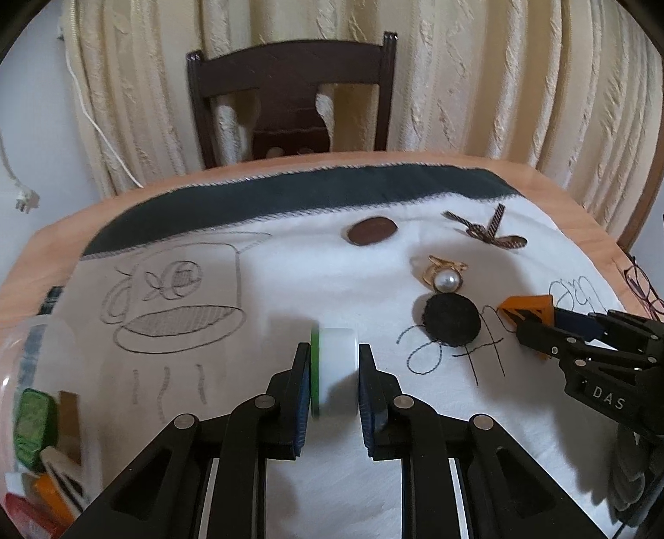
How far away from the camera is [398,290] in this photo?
18.5 cm

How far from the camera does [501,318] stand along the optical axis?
6.54 inches

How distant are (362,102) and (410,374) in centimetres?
53.0

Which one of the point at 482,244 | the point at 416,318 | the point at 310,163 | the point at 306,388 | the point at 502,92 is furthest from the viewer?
the point at 502,92

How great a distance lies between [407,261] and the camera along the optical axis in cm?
20.3

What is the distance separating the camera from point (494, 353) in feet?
0.482

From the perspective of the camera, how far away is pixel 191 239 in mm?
223

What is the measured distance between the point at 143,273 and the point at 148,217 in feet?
0.314

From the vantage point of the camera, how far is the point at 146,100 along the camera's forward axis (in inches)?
15.00

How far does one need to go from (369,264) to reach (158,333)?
166 millimetres

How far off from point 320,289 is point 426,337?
7.9 centimetres

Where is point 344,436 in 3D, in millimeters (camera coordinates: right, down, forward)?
(6, 85, 116)

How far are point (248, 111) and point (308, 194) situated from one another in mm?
353

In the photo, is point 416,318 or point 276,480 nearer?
point 276,480

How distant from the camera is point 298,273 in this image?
0.194 m

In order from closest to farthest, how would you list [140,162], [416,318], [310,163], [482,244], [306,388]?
[306,388] < [416,318] < [482,244] < [310,163] < [140,162]

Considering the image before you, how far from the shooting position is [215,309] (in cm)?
17.2

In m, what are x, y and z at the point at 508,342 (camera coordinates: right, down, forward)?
(0.124, 0.050, 0.152)

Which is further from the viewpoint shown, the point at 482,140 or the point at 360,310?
the point at 482,140

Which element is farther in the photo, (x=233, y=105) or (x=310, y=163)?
(x=233, y=105)

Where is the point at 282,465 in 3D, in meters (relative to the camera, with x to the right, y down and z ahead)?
(-0.025, 0.097, 0.103)

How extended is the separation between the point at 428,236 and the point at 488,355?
11.5 centimetres

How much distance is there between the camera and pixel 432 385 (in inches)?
5.32
